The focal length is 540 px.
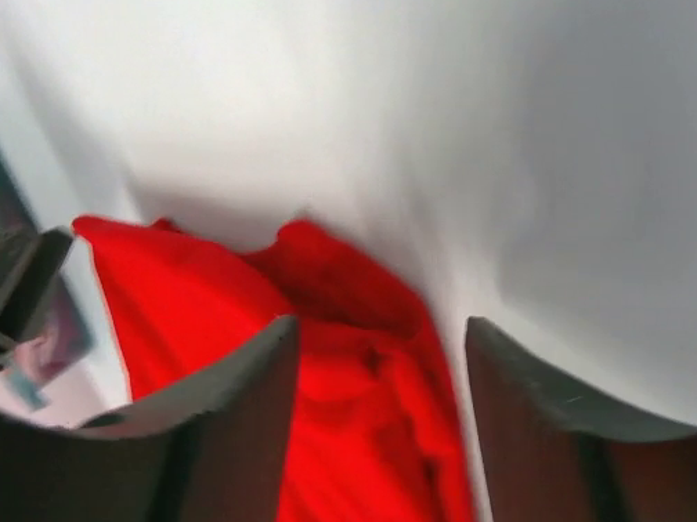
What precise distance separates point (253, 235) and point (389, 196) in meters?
0.10

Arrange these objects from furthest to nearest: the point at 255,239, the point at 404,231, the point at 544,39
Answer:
the point at 255,239 > the point at 404,231 > the point at 544,39

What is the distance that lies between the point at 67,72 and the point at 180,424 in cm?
32.7

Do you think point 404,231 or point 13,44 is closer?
point 404,231

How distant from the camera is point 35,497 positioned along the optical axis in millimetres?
46

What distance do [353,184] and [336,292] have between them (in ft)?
0.15

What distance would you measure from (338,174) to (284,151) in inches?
1.12

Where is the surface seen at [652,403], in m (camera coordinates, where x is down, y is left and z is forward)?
(0.037, -0.078, 0.134)

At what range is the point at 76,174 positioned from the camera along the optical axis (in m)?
0.42

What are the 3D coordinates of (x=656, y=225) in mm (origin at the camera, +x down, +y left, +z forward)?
(-8, -66, 111)

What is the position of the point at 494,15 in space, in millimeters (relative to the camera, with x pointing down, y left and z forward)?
(-54, -32, 116)

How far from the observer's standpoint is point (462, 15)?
4.79 inches

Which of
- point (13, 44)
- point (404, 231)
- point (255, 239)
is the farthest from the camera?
point (13, 44)

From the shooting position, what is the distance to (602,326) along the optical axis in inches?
5.27

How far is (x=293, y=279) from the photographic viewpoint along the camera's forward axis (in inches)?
8.78

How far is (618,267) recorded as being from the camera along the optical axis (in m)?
0.12

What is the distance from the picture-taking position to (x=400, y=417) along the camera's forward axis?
0.682 feet

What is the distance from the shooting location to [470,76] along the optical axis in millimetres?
128

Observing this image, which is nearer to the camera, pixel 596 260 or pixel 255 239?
pixel 596 260

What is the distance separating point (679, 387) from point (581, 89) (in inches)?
2.97

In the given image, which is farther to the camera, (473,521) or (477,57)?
(473,521)

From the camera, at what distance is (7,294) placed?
31.8 centimetres

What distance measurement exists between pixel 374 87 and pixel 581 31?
0.06 m
